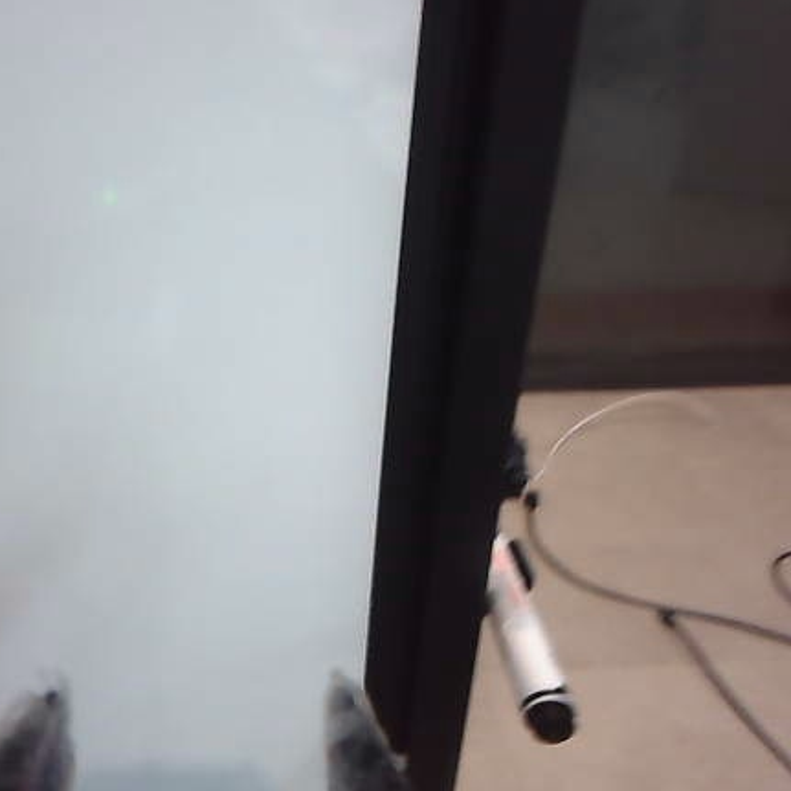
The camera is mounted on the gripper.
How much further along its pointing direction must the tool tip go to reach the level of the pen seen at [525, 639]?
Approximately 5.1 in
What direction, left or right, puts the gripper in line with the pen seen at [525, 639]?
Right
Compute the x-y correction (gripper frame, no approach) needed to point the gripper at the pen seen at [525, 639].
Right: 3.5 in / down: 5.4 in
